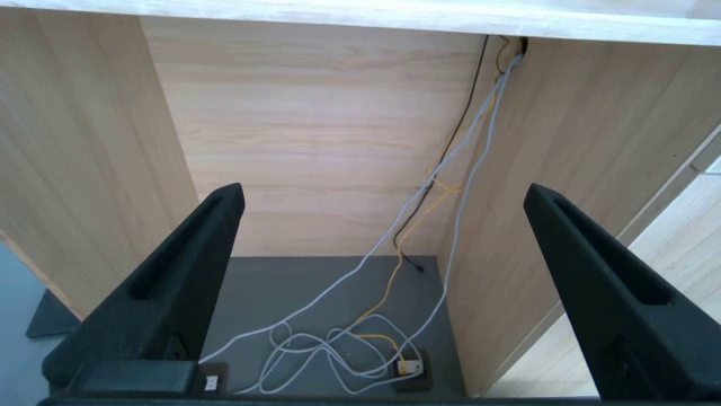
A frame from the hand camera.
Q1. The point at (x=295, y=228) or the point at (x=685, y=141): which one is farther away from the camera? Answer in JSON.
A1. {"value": "point at (x=295, y=228)"}

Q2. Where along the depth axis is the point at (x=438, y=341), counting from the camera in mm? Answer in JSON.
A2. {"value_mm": 1085}

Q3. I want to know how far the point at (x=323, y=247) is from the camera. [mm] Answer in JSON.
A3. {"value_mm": 1206}

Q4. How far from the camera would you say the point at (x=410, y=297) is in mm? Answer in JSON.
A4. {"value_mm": 1156}

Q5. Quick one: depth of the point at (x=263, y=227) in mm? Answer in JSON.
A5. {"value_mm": 1123}

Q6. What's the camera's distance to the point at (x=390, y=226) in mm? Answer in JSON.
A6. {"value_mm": 1146}

